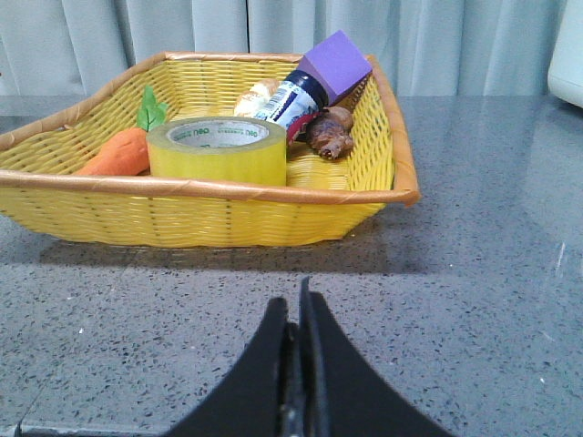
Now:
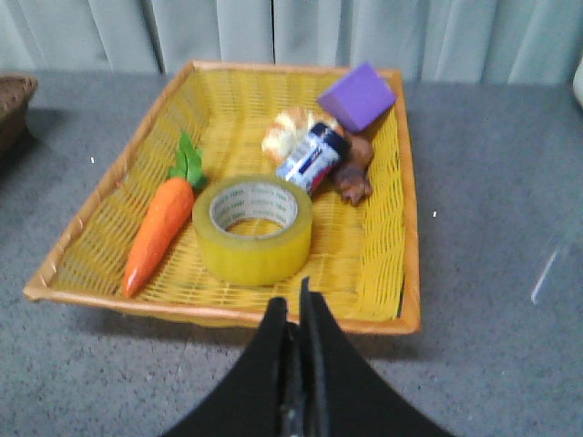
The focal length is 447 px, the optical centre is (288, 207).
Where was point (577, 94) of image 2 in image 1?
[556, 88]
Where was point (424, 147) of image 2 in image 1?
hidden
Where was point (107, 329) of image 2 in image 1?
[26, 259]
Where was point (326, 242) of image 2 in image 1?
[304, 185]
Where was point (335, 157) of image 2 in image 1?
[311, 104]
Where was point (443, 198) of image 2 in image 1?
[432, 158]
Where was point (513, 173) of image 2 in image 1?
[503, 142]
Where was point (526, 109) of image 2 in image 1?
[506, 108]
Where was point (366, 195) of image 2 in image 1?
[348, 148]
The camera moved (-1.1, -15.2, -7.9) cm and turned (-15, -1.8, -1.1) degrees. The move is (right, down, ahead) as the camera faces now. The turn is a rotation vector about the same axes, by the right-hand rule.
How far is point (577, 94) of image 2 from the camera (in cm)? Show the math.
In image 1: (556, 88)
Lens distortion: small
Corrected for the turn = (556, 88) rotated by (15, 1.8, 1.1) degrees = (612, -48)
Disparity in y = -48 - 94 = -142 px
Pixels from centre = -48 - 207 = -255 px
Depth = (focal length · move down - pixels from centre · move ahead) / disparity = (447 · (-15.2) - (-255) · (-7.9)) / (-142) = (-6794.4 - 2014.5) / (-142) = -8808.9 / (-142) = 62.0 cm
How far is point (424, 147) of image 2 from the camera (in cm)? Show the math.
In image 1: hidden, so can't triangulate
Depth by eye ≈ 57.8 cm
